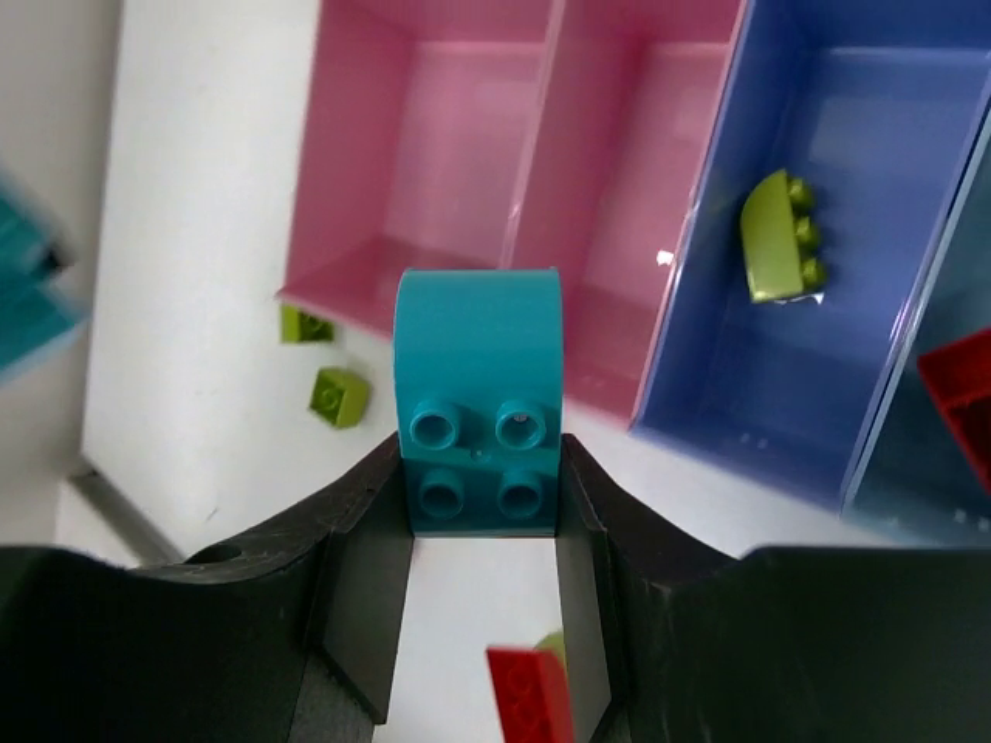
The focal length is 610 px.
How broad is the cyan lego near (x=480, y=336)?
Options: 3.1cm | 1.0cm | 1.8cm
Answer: 3.1cm
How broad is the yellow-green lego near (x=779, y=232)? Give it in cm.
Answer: 2.8cm
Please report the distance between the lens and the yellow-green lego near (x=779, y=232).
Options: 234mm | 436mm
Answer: 234mm
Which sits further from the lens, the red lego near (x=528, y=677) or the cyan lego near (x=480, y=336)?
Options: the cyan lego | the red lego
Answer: the red lego
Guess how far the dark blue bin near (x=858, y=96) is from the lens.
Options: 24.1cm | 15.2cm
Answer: 24.1cm
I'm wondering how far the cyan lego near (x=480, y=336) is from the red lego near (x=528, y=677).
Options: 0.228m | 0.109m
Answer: 0.228m
